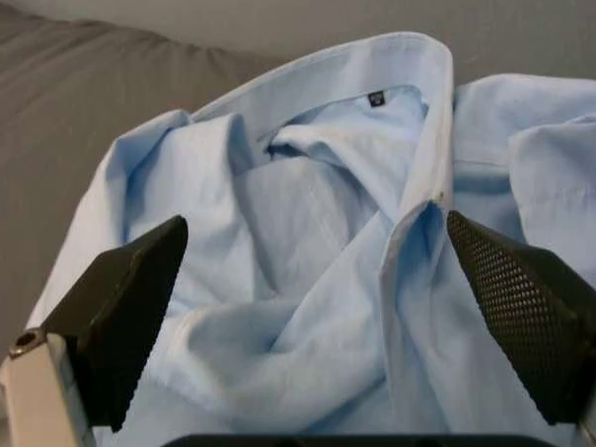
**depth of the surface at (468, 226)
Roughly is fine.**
11 centimetres

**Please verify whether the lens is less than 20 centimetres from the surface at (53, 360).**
Yep

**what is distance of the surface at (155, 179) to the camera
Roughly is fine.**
21 centimetres

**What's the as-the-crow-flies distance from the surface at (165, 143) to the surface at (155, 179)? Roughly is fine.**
2 centimetres

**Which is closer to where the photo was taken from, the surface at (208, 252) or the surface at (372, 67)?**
The surface at (208, 252)

